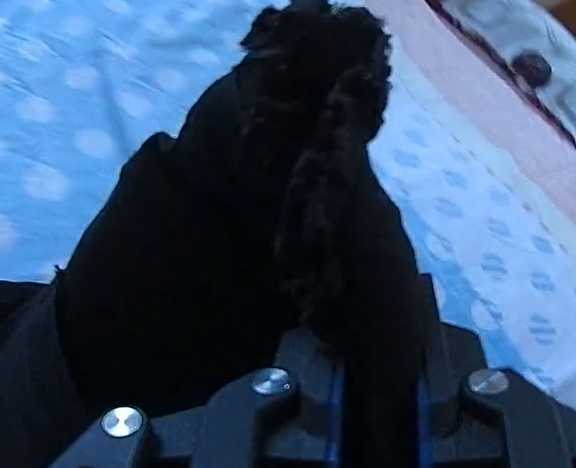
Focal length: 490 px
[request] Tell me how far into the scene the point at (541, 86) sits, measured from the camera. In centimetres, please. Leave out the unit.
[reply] 77.5
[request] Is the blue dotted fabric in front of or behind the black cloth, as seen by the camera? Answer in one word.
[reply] Behind
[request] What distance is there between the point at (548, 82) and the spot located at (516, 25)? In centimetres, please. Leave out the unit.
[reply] 13.5
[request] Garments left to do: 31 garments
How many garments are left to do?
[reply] 31 garments
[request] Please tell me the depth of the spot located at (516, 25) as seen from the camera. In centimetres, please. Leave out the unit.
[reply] 79.4
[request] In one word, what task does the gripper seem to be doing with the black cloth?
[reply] Folding
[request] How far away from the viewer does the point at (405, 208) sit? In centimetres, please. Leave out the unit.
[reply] 44.1
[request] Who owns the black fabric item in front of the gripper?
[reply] I can't tell from the photo who owns it.
